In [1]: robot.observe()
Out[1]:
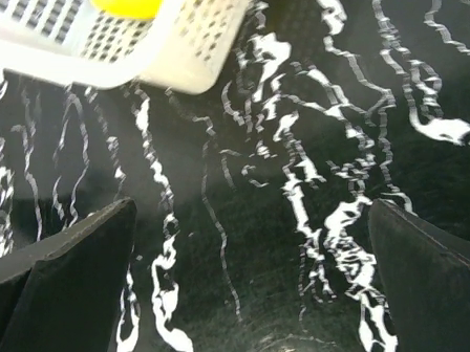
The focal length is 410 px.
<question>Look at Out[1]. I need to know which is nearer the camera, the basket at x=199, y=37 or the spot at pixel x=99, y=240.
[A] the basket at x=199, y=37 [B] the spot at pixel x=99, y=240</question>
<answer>B</answer>
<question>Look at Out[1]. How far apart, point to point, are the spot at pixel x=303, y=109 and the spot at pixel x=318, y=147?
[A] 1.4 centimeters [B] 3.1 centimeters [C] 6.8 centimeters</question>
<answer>B</answer>
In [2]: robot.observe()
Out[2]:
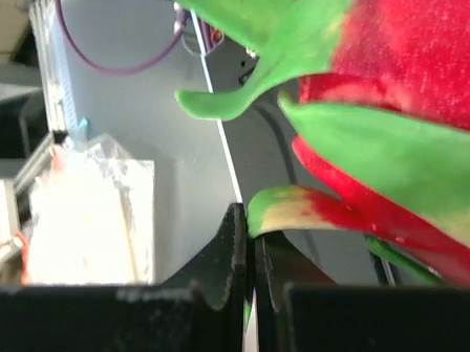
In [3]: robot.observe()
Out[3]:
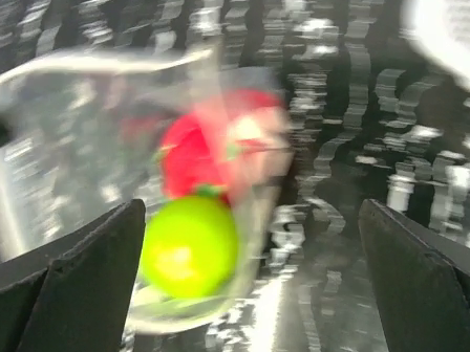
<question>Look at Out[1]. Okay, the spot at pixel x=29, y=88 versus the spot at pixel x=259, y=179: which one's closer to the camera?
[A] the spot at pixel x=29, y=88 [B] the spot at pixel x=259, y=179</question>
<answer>B</answer>
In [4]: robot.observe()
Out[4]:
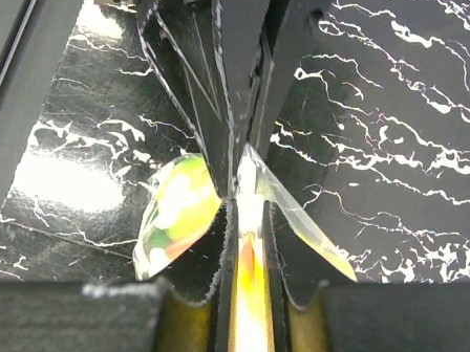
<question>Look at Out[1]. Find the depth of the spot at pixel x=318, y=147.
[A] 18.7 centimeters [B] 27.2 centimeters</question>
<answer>B</answer>
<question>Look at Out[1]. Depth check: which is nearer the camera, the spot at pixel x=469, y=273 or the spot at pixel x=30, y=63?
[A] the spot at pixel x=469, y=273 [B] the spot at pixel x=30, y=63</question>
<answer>A</answer>
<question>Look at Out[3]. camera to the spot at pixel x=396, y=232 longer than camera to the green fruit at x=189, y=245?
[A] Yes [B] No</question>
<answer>B</answer>
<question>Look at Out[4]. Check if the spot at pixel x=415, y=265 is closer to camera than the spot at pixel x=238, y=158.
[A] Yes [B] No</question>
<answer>B</answer>
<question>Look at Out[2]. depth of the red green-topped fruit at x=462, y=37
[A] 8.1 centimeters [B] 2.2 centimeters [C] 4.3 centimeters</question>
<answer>A</answer>
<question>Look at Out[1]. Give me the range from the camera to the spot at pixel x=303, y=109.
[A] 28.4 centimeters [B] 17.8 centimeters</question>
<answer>A</answer>
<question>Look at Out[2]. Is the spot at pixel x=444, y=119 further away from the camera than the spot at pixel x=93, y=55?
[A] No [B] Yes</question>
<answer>A</answer>
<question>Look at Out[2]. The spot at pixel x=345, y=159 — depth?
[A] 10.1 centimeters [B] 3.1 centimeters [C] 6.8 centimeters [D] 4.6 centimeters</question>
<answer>A</answer>
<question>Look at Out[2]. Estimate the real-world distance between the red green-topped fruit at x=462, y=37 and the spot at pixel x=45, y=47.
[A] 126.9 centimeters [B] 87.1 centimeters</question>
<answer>B</answer>
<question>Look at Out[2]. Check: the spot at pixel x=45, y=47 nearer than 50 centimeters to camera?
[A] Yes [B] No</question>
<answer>B</answer>
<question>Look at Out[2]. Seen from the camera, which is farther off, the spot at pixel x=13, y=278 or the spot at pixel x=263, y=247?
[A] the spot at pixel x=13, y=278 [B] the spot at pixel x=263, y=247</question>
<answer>A</answer>
